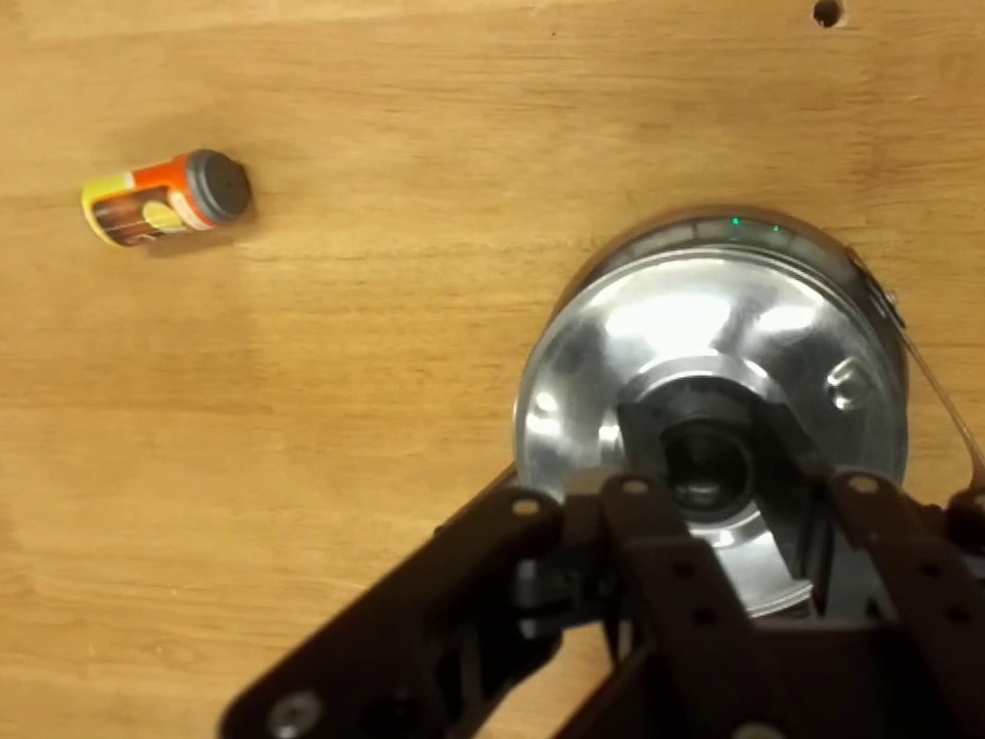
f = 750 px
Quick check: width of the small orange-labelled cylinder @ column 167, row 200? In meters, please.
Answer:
about 0.026 m
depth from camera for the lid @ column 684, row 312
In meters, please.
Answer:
about 0.180 m
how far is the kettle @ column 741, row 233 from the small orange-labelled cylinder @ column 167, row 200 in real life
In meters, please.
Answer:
about 0.218 m
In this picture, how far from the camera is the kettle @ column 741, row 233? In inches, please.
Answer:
about 7.2 in
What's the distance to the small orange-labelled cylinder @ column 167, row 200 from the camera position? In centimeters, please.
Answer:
about 28.0 cm
